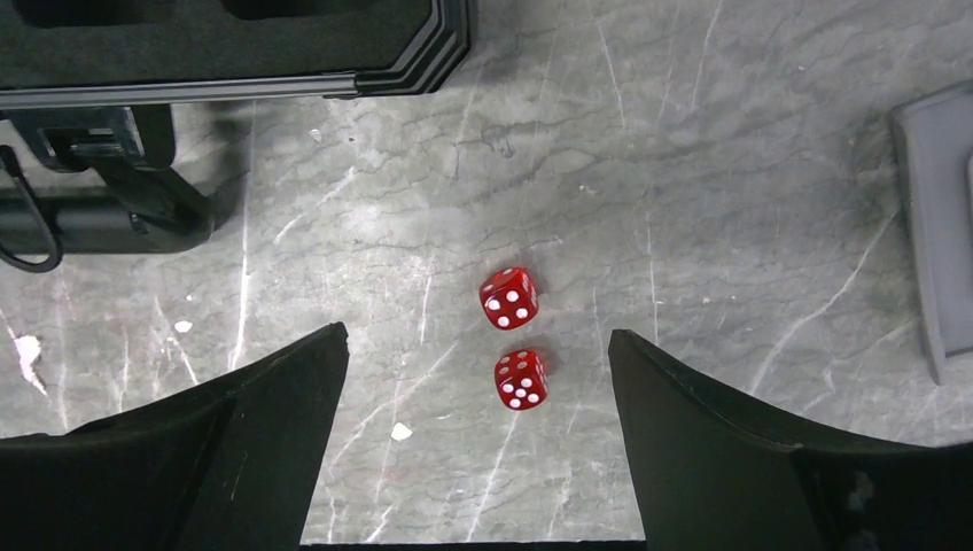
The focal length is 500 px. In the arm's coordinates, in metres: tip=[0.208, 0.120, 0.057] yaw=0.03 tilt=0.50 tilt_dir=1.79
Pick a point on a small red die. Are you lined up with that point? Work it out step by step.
Small red die: pixel (508, 293)
Where the gripper would land: (490, 289)
Error right in the image ≈ 0.006 m
Error up in the image ≈ -0.001 m
Image right, in the arm's axes = (cos(yaw), sin(yaw)) = (cos(0.03), sin(0.03)) = (1.000, 0.030)
Image up, in the arm's axes = (-sin(yaw), cos(yaw)) = (-0.030, 1.000)
Move = error right × image right + error up × image up = 0.006 × (1.000, 0.030) + (-0.001) × (-0.030, 1.000) = (0.006, -0.001) m
New position = tip + move = (0.208, 0.120) + (0.006, -0.001) = (0.214, 0.119) m
Distance to move = √(0.006² + (-0.001)²) = 0.006 m
Lined up (within 0.02 m)? 0.006 < 0.02, so yes
